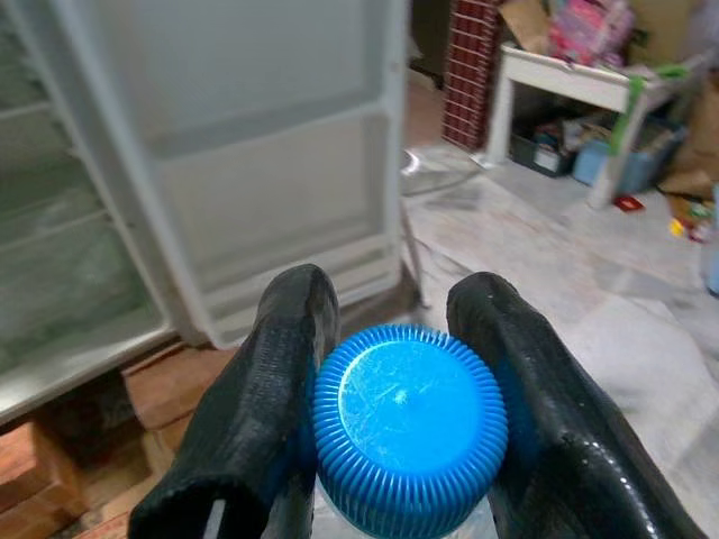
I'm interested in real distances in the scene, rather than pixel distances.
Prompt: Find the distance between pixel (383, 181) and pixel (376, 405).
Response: I get 0.702 m.

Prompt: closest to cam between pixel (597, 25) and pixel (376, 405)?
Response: Pixel (376, 405) is closest.

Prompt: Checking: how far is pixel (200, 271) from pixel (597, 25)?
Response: They're about 1.296 m apart.

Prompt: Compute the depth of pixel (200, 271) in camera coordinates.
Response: 0.666 m from the camera.

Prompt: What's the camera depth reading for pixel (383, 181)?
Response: Close to 0.750 m.

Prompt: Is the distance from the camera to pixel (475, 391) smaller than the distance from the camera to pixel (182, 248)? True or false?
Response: True

